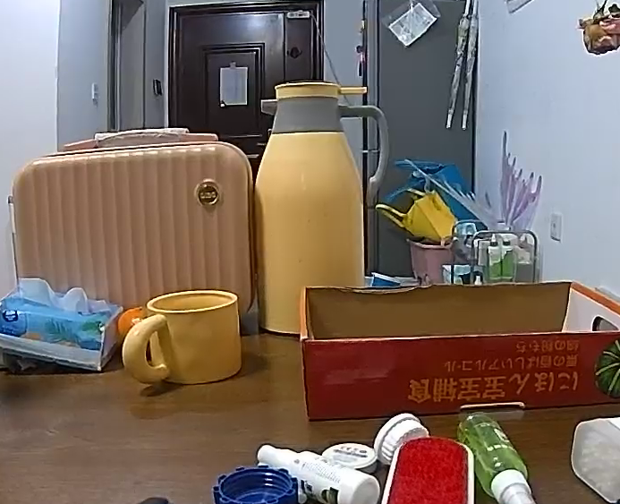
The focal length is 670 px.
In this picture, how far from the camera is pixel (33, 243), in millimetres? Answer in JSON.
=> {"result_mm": 800}
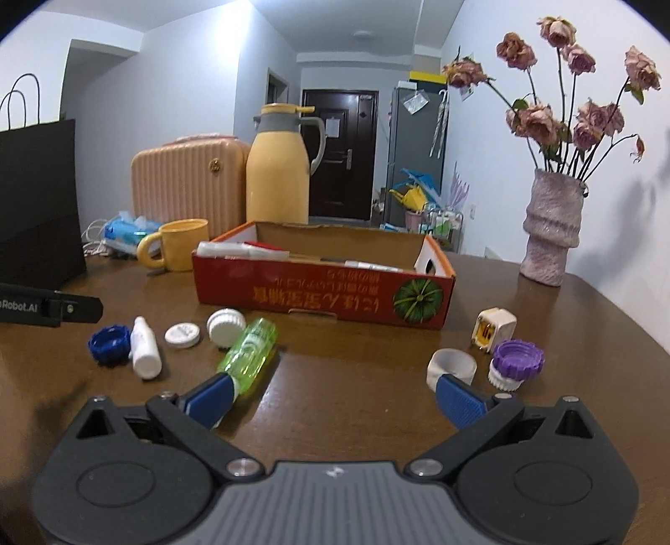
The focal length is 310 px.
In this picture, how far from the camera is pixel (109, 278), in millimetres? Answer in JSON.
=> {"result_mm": 469}
